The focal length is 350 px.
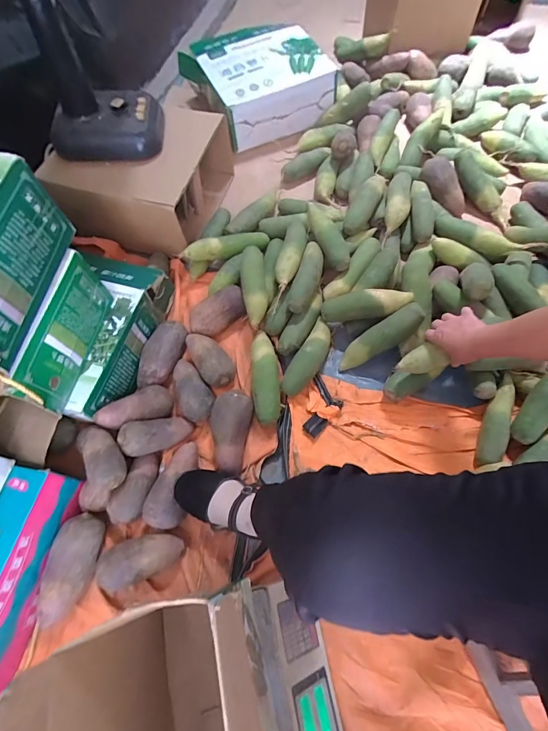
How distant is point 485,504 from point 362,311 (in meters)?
0.52

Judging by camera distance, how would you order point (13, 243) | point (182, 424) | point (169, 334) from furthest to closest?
point (169, 334) > point (182, 424) > point (13, 243)

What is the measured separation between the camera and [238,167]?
1116 mm

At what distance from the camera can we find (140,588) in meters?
0.61

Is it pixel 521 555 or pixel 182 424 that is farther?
pixel 182 424

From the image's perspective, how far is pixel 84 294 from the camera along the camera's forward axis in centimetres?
64.3

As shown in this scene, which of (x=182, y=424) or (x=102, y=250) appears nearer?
(x=182, y=424)

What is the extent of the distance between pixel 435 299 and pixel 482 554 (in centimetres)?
59.8

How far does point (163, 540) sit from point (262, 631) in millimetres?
226

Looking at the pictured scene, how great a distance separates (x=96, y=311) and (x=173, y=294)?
227mm

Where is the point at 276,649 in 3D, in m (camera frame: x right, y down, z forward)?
(0.004, 0.417, 0.501)

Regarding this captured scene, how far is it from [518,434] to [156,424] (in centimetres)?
69.8

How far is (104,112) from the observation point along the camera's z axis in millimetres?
870

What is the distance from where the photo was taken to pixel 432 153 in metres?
1.04

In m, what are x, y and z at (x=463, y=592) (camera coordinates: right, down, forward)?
(0.152, 0.182, 0.267)

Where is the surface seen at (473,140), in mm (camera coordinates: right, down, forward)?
(618, -689, 1076)

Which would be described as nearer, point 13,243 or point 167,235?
point 13,243

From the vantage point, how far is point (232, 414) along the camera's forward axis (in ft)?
2.21

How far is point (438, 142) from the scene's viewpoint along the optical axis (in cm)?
103.9

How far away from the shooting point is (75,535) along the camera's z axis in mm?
604

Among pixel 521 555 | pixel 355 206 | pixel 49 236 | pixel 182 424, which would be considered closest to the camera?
pixel 521 555

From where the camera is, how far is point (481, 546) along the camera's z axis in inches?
10.87

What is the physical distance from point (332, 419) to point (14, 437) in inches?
23.28
